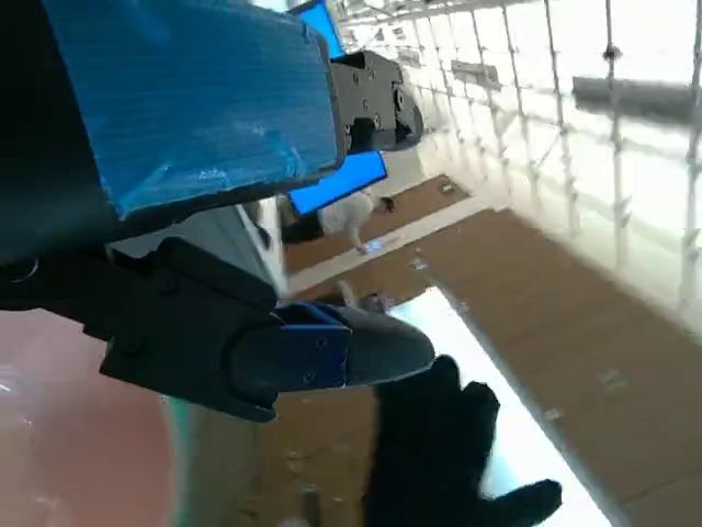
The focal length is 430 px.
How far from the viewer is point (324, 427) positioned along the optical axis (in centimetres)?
261.0

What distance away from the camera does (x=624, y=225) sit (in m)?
3.129

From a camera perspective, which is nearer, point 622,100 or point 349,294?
point 622,100

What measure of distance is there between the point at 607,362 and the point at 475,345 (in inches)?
29.76

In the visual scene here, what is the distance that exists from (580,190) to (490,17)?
5.456ft

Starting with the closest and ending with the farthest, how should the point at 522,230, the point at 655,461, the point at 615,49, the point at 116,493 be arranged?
the point at 116,493 < the point at 655,461 < the point at 615,49 < the point at 522,230

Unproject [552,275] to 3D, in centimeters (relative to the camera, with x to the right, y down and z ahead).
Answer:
(144.8, 6.2, 306.0)

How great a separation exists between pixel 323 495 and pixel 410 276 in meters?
1.930

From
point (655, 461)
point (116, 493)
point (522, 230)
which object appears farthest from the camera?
point (522, 230)

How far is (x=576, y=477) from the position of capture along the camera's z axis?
196.3 centimetres

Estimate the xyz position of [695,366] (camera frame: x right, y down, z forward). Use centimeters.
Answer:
(175.8, 50.6, 216.2)

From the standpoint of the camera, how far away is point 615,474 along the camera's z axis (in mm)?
1896

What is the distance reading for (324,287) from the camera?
4019 mm

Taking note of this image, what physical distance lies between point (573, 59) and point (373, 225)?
7.730 ft

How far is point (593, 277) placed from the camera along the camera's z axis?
2.903m

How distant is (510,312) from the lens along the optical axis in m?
2.911

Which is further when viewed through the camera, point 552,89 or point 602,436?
point 552,89

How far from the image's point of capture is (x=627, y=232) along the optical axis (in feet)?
10.240

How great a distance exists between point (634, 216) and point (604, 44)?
1175 mm

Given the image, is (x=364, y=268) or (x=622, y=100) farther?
(x=364, y=268)

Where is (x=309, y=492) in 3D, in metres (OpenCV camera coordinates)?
(-0.215, 1.224, 2.318)

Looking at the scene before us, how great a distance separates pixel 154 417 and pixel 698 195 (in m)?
3.106

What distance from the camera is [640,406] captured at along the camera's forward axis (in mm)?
2093
